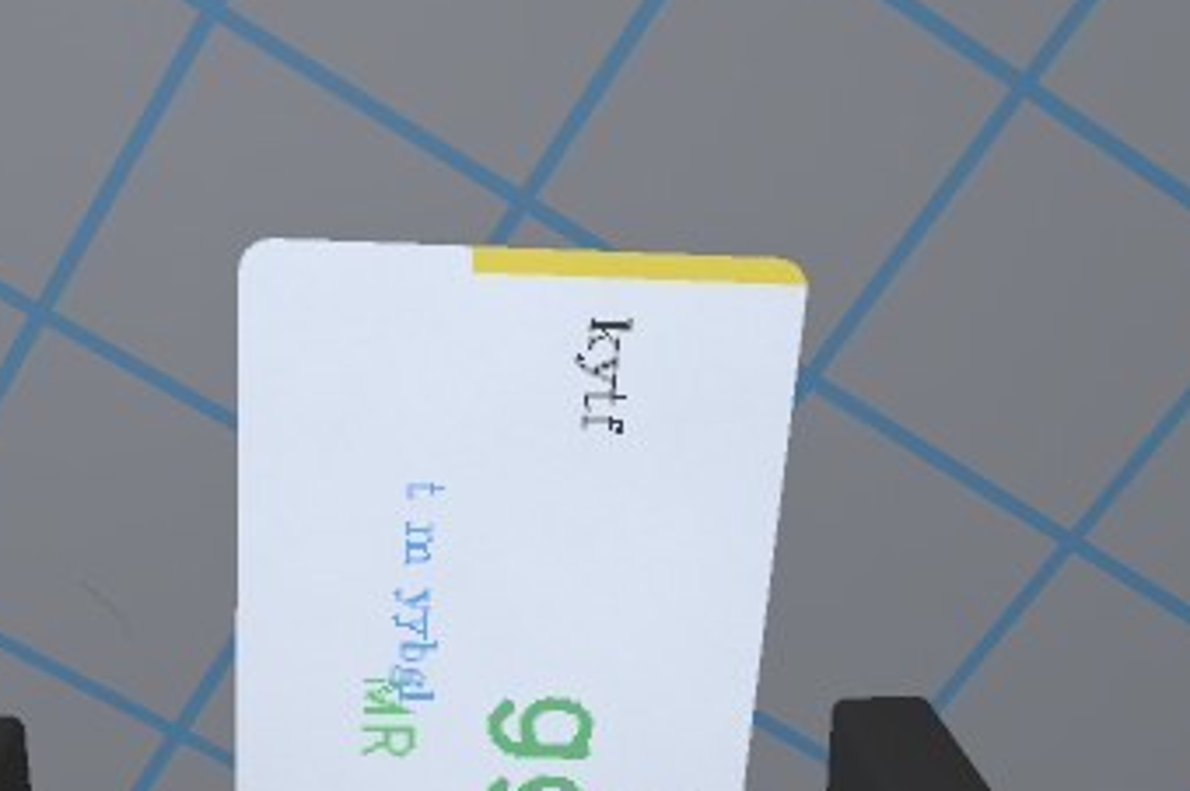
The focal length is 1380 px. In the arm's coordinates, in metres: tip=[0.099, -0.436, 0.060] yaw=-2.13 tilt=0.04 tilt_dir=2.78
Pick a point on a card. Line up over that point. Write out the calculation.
Card: at (502, 610)
Where the gripper would land: (423, 566)
Offset right in the picture ≈ 0.008 m
Offset up in the picture ≈ -0.006 m
Picture right, in the arm's axes = (cos(yaw), sin(yaw)) = (cos(-2.13), sin(-2.13)) = (-0.531, -0.848)
Picture up, in the arm's axes = (-sin(yaw), cos(yaw)) = (0.848, -0.531)
Move = offset right × picture right + offset up × picture up = 0.008 × (-0.531, -0.848) + (-0.006) × (0.848, -0.531) = (-0.009, -0.004) m
Goal = tip + move = (0.099, -0.436) + (-0.009, -0.004) = (0.090, -0.440) m
Length of the move = √((-0.009)² + (-0.004)²) = 0.010 m
Already lined up (within 0.02 m)? 0.010 < 0.02, so yes
